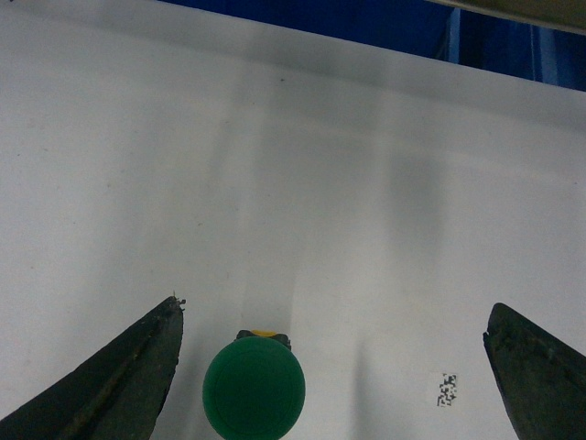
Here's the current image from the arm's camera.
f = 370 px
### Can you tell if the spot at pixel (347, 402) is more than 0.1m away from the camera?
Yes

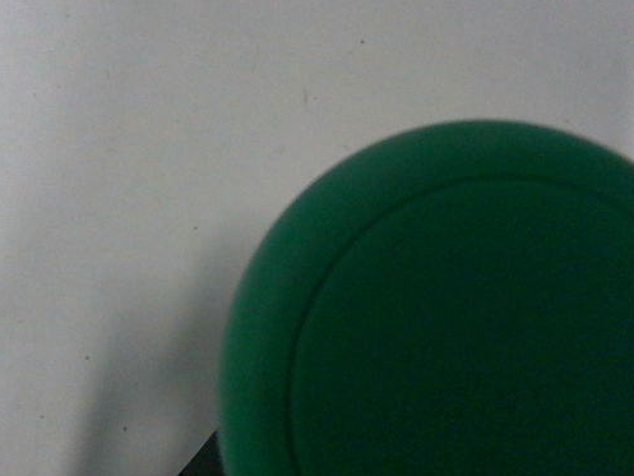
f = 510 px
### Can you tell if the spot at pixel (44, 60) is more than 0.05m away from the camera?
Yes

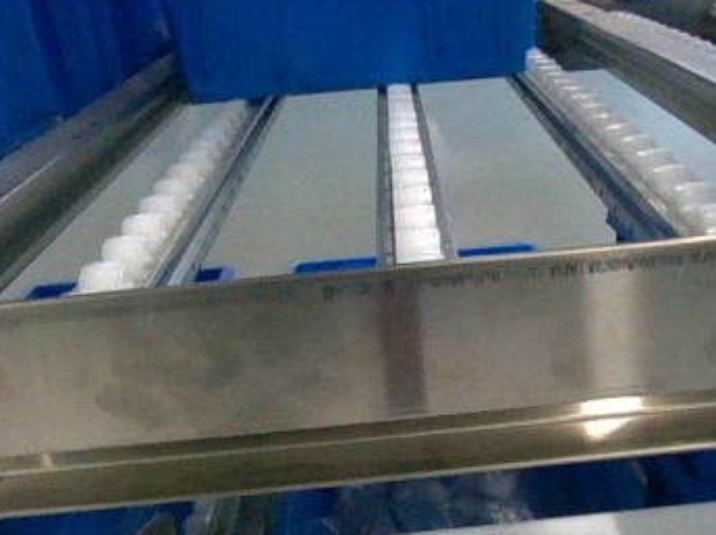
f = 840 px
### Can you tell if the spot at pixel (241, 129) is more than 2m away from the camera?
No

